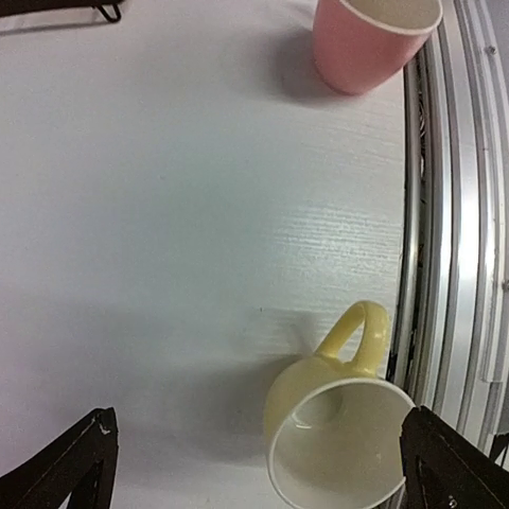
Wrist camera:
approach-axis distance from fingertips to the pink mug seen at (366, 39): 18 centimeters.
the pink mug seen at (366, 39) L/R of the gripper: Right.
